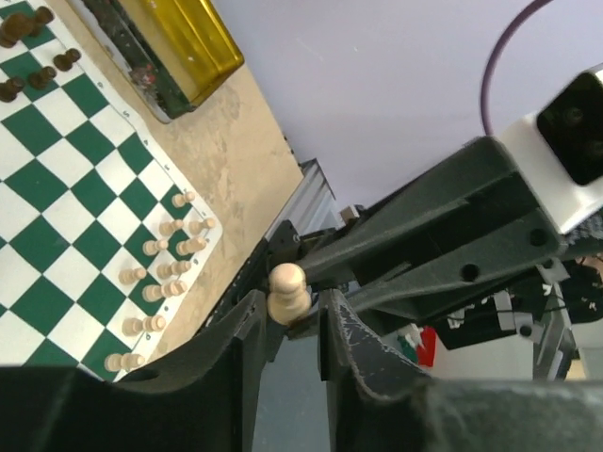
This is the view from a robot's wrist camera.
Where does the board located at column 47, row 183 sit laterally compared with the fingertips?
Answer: 23.4 centimeters to the left
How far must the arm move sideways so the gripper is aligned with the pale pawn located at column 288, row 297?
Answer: 0.3 centimeters to the left
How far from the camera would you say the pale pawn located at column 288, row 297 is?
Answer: Approximately 15.0 centimeters
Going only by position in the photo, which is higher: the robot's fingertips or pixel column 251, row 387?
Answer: The robot's fingertips
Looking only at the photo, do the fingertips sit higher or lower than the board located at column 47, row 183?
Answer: Lower
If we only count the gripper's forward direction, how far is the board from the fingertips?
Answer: Approximately 19.1 centimeters
